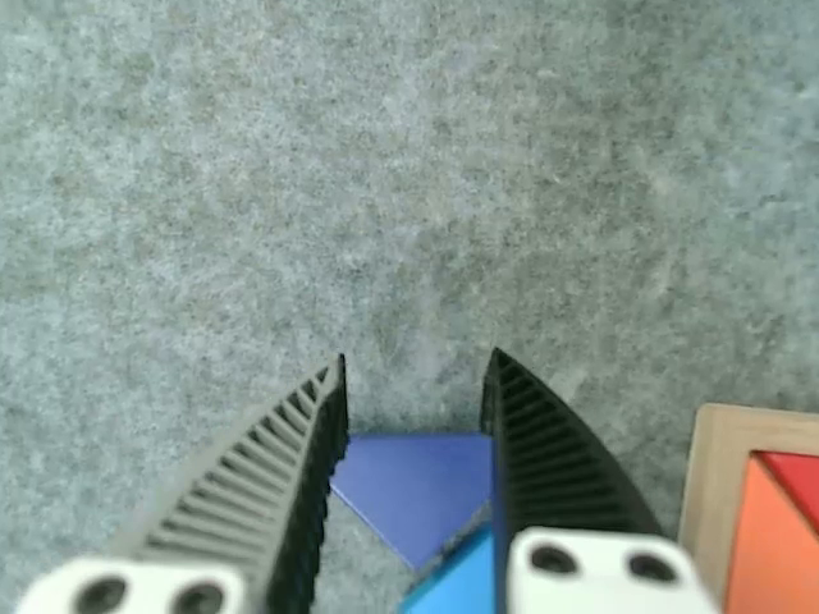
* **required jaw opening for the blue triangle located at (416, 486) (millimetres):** 31
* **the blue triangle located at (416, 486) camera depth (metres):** 0.14
